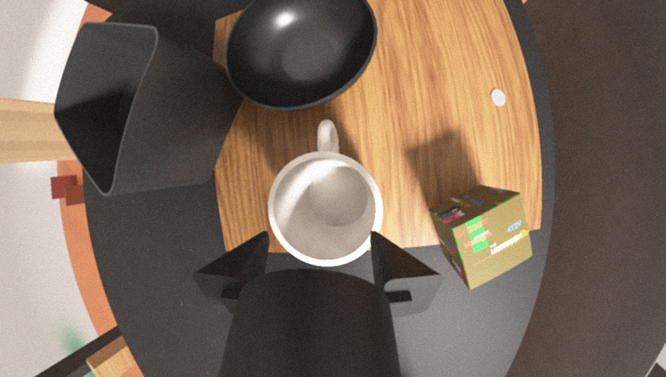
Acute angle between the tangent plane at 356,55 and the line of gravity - 45°
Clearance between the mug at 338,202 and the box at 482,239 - 5.3 cm
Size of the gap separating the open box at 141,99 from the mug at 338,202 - 11.0 cm
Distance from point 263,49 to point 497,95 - 27.1 cm
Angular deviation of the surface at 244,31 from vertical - 21°
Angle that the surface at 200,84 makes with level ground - 90°
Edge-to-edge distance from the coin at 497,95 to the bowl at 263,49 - 14.1 cm
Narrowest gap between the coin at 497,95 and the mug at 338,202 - 16.8 cm
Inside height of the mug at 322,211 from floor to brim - 7.6 cm
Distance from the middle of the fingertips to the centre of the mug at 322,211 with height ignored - 1.0 cm
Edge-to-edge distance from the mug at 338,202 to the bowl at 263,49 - 1.5 cm
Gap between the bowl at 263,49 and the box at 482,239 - 13.5 cm
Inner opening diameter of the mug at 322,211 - 7.6 cm
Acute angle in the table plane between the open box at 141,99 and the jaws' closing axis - 27°
